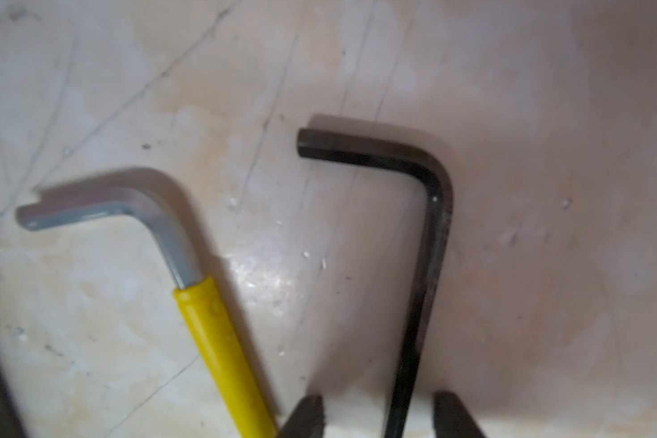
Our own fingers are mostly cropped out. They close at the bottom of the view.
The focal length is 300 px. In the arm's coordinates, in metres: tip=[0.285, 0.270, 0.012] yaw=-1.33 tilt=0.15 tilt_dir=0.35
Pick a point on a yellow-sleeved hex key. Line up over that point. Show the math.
Yellow-sleeved hex key: at (222, 345)
Where the gripper would land: (374, 413)
Gap right in the picture ≈ -0.043 m
Gap up in the picture ≈ 0.028 m
Picture right, in the arm's axes = (cos(yaw), sin(yaw)) = (cos(-1.33), sin(-1.33)) = (0.238, -0.971)
Picture up, in the arm's axes = (-sin(yaw), cos(yaw)) = (0.971, 0.238)
Move = gap right × picture right + gap up × picture up = -0.043 × (0.238, -0.971) + 0.028 × (0.971, 0.238) = (0.017, 0.048) m
Goal = tip + move = (0.285, 0.270) + (0.017, 0.048) = (0.302, 0.318) m
Distance to move = √(0.017² + 0.048²) = 0.051 m
Lined up already (within 0.02 m)? 0.051 ≥ 0.02, so no
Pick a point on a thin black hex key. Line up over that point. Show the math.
Thin black hex key: at (427, 281)
Where the gripper would land: (374, 413)
Gap right in the picture ≈ 0.013 m
Gap up in the picture ≈ 0.045 m
Picture right, in the arm's axes = (cos(yaw), sin(yaw)) = (cos(-1.33), sin(-1.33)) = (0.238, -0.971)
Picture up, in the arm's axes = (-sin(yaw), cos(yaw)) = (0.971, 0.238)
Move = gap right × picture right + gap up × picture up = 0.013 × (0.238, -0.971) + 0.045 × (0.971, 0.238) = (0.047, -0.002) m
Goal = tip + move = (0.285, 0.270) + (0.047, -0.002) = (0.332, 0.268) m
Distance to move = √(0.047² + (-0.002)²) = 0.047 m
Lined up already (within 0.02 m)? 0.047 ≥ 0.02, so no
